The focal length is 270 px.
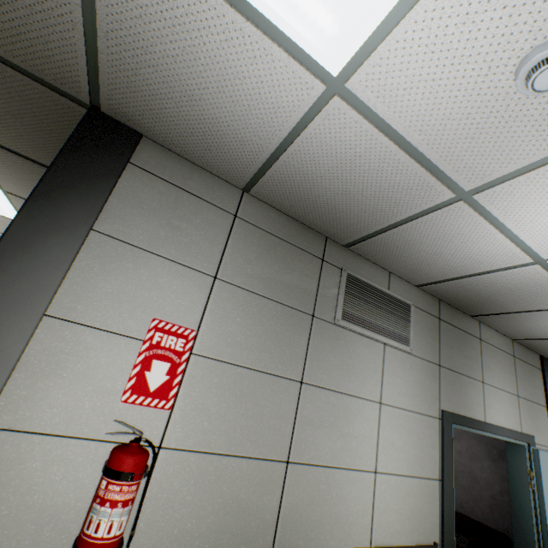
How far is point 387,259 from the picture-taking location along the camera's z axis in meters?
2.45

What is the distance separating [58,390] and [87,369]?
0.13 meters

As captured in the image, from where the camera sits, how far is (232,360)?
5.65 feet

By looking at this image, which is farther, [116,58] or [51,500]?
[116,58]

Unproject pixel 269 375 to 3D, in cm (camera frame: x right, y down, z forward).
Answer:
(-3, 68, 182)

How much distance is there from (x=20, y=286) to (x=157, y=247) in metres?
0.65

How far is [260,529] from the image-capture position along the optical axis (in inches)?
62.4

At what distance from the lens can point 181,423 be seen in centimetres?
150

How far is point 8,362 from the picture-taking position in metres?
1.20

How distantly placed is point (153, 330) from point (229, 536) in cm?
120

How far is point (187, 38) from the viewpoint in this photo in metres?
1.16

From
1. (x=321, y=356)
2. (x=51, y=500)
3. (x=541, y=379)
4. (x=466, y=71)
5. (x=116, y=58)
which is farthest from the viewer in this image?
(x=541, y=379)

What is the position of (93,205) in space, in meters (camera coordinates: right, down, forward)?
(-0.99, -0.38, 1.50)

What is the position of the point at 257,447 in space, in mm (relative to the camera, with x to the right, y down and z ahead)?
(-102, 1063, 1680)

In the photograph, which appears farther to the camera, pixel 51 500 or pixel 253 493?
pixel 253 493

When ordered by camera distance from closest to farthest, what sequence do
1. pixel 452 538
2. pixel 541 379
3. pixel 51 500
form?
pixel 51 500
pixel 452 538
pixel 541 379

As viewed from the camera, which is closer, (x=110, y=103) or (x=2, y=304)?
(x=2, y=304)

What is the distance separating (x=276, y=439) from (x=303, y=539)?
2.00 feet

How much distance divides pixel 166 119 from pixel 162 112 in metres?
0.04

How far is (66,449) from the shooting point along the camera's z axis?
1.25m

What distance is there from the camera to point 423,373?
8.56ft

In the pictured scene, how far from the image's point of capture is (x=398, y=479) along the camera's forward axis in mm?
2174

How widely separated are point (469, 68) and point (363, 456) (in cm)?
238
